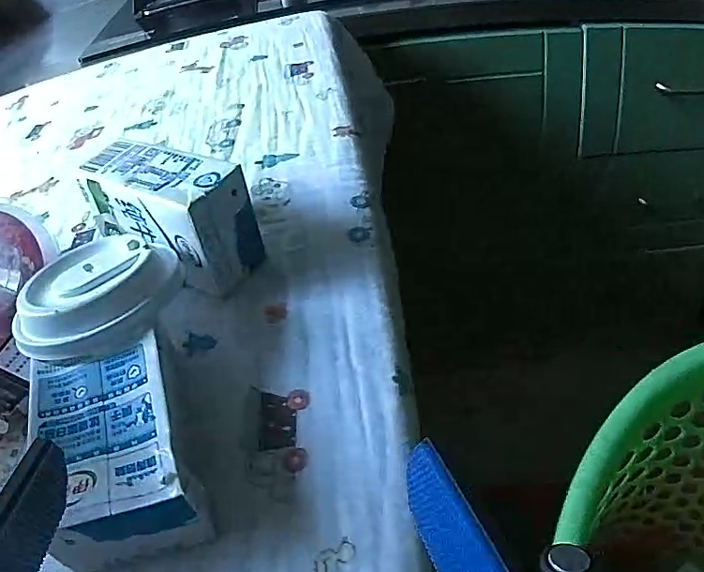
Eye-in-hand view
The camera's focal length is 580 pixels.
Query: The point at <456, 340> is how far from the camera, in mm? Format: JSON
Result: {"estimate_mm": 1112}
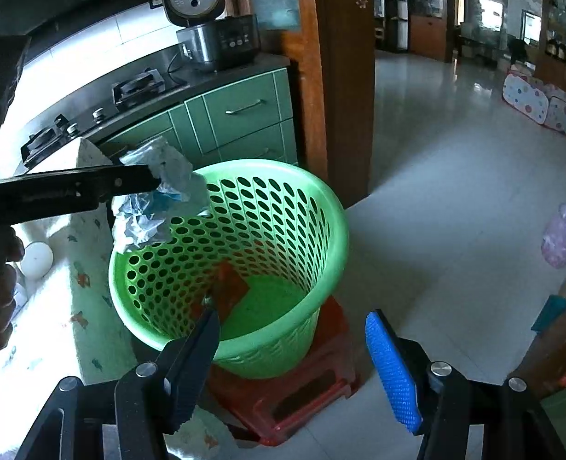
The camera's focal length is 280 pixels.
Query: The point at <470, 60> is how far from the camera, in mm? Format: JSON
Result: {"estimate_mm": 3742}
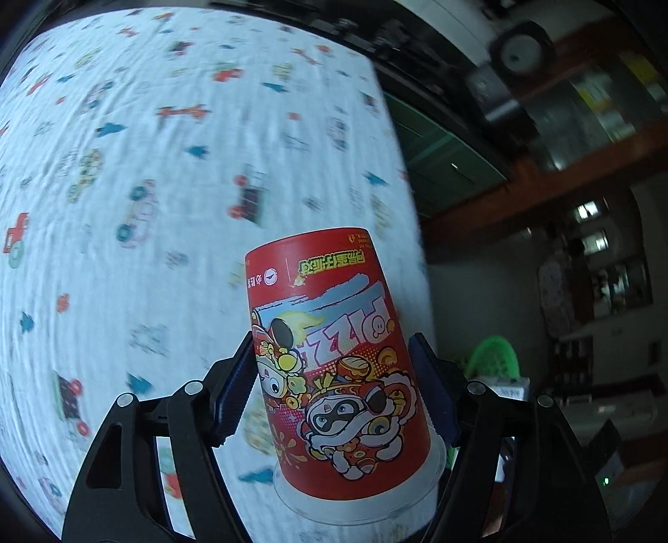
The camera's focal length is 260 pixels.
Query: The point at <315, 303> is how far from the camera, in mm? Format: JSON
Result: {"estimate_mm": 83}
